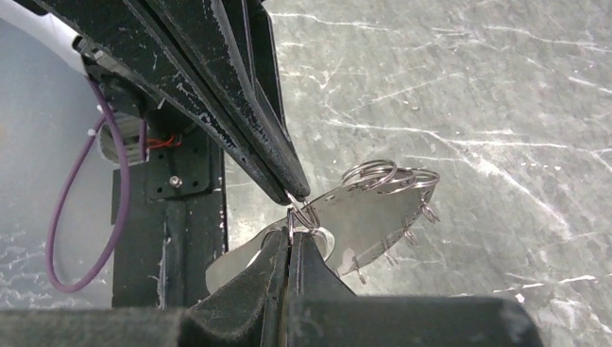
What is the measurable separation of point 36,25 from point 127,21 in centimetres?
29.0

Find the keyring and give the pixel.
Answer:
(301, 211)

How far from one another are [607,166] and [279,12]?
39.5cm

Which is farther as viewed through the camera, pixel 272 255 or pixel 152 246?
pixel 152 246

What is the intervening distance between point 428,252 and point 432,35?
0.247 metres

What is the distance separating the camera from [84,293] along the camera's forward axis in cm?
41.0

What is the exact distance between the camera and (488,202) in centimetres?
37.6

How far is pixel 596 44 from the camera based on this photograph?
0.420 meters

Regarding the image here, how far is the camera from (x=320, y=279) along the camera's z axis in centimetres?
9.4

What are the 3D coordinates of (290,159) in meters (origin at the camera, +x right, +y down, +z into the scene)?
(-0.005, -0.005, 0.142)

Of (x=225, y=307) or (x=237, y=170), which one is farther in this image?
(x=237, y=170)

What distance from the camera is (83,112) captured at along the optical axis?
0.506 m

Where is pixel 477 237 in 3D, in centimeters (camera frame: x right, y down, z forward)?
(15.5, 5.8, 36.5)

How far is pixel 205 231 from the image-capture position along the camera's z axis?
415mm

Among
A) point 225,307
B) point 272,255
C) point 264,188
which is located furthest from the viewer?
point 264,188

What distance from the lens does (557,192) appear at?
0.368 m

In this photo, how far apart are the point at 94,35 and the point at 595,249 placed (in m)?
0.397

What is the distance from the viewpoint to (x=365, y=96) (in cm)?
44.6
